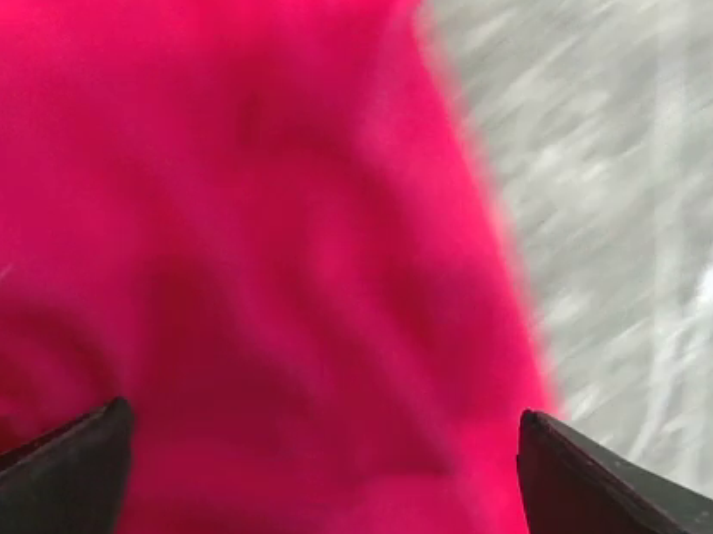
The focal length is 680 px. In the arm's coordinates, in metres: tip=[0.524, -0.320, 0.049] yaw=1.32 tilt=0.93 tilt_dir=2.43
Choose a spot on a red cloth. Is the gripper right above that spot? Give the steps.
Red cloth: pixel (147, 164)
Going straight down, the gripper lands at: (282, 407)
Offset right in the picture ≈ -0.031 m
Offset up in the picture ≈ 0.057 m
Picture right, in the arm's axes = (cos(yaw), sin(yaw)) = (cos(1.32), sin(1.32)) = (0.248, 0.969)
Picture up, in the arm's axes = (-sin(yaw), cos(yaw)) = (-0.969, 0.248)
Move = offset right × picture right + offset up × picture up = -0.031 × (0.248, 0.969) + 0.057 × (-0.969, 0.248) = (-0.063, -0.016) m
New position = tip + move = (0.524, -0.320) + (-0.063, -0.016) = (0.461, -0.336) m
Distance to move = √((-0.063)² + (-0.016)²) = 0.065 m
Lined up (within 0.02 m)? 0.065 ≥ 0.02, so no
